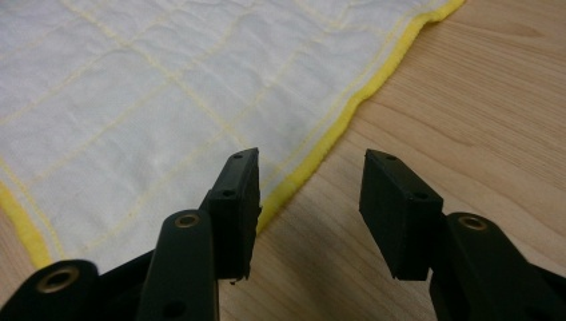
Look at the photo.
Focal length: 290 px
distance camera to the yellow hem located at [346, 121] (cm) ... 13.6
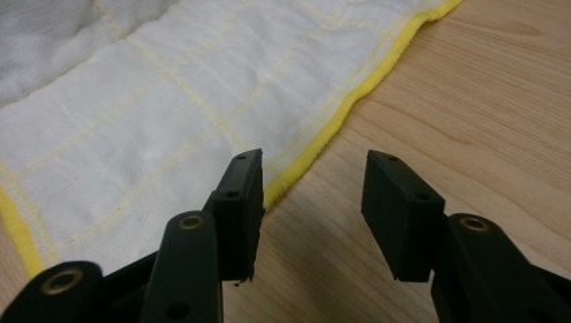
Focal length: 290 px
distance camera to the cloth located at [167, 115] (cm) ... 14.5
